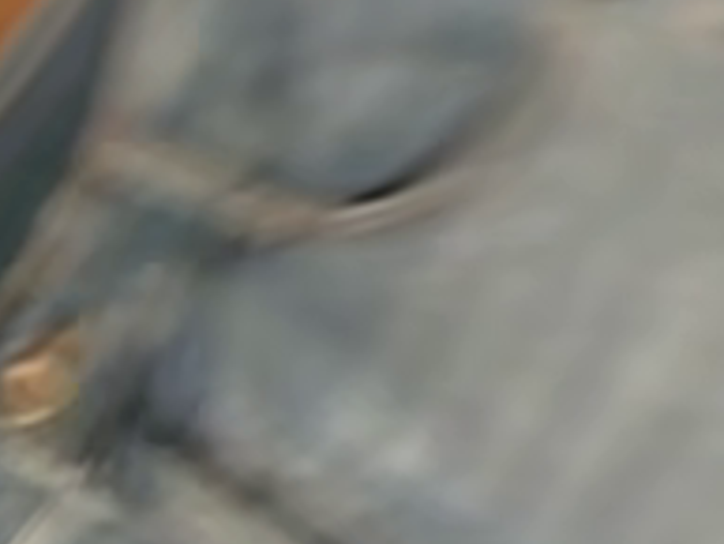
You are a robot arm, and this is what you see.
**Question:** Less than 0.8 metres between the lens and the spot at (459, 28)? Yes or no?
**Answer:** yes

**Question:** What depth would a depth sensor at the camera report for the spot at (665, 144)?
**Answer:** 0.328 metres

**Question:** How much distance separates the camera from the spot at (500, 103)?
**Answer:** 0.332 metres

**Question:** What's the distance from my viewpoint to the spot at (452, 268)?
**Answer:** 0.336 metres

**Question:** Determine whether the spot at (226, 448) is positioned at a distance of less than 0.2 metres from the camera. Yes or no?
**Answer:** no

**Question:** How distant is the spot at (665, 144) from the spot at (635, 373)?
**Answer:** 0.064 metres

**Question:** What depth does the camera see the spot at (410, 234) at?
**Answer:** 0.336 metres

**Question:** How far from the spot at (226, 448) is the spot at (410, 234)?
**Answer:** 0.075 metres

